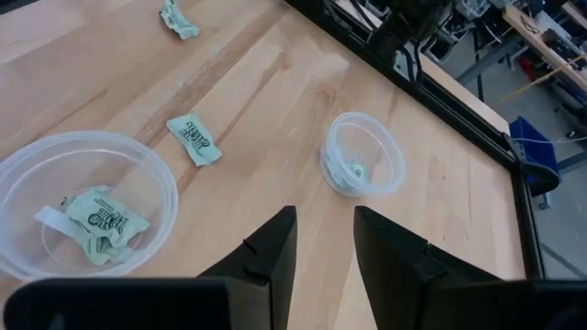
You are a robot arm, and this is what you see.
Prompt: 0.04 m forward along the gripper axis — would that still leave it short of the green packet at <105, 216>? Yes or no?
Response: yes

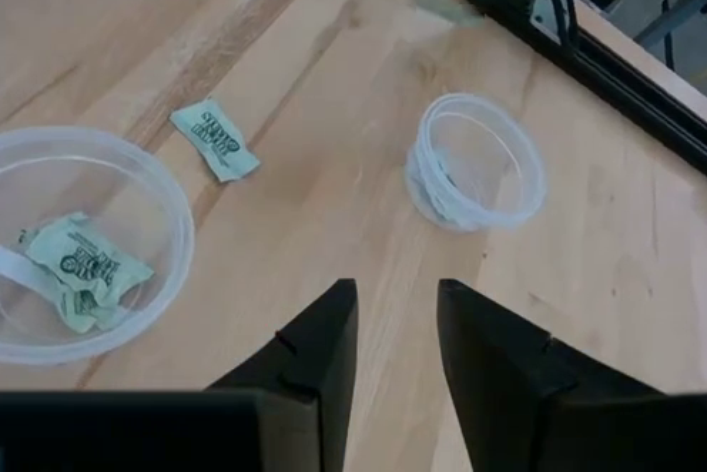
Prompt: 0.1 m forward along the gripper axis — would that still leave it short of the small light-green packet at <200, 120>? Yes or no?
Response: yes

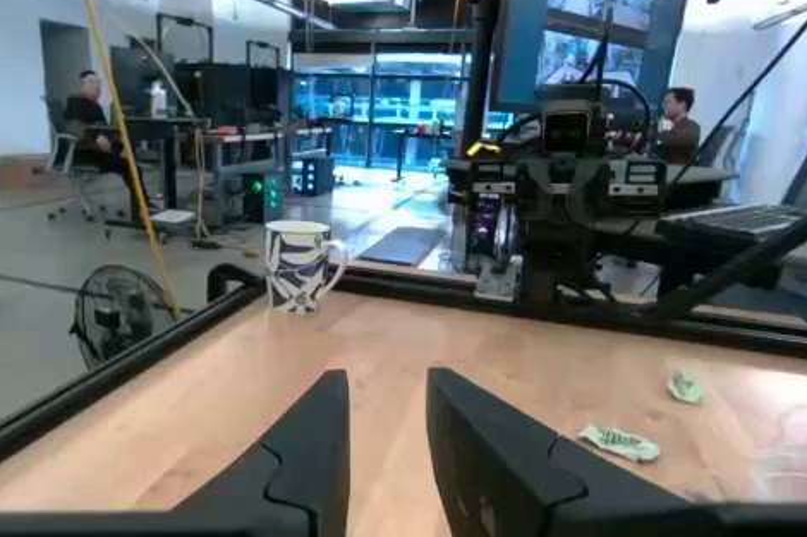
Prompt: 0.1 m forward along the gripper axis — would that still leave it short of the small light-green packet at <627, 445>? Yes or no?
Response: yes

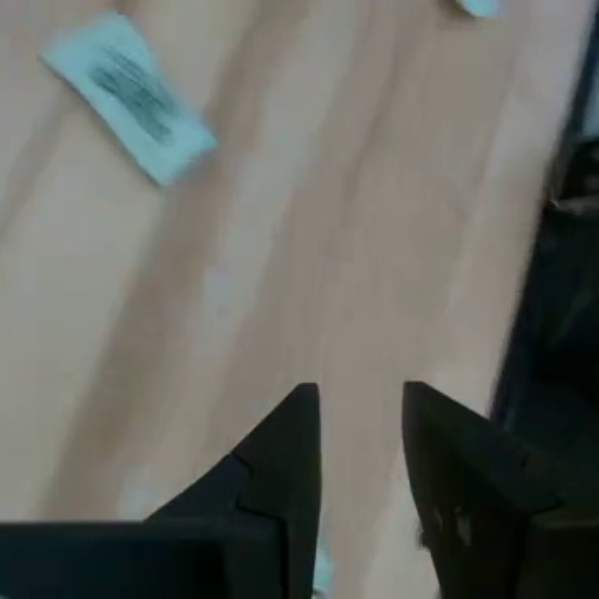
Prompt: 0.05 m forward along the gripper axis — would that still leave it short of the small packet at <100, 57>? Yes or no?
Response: yes

